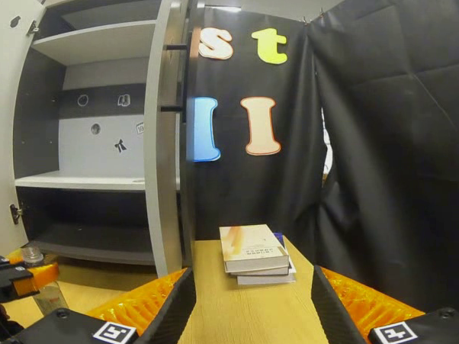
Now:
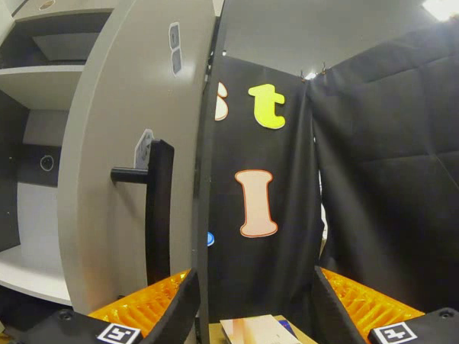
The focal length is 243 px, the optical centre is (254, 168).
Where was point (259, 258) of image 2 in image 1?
[264, 174]
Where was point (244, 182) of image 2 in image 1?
[249, 107]
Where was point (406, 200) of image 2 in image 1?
[390, 117]
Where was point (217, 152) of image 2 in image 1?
[223, 86]
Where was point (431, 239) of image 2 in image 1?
[414, 154]
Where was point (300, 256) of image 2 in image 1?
[304, 175]
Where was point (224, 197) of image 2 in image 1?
[231, 120]
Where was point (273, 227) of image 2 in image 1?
[276, 147]
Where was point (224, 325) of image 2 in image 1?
[221, 230]
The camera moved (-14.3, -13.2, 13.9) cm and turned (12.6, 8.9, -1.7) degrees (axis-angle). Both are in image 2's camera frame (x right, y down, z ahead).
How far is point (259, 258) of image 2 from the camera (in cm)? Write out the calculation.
Same point in image 1: (264, 174)
Lens distortion: too large to triangulate
Estimated depth ≈ 90.2 cm
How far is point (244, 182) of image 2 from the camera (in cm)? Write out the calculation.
Same point in image 1: (249, 107)
Lens distortion: too large to triangulate
Estimated depth ≈ 94.3 cm
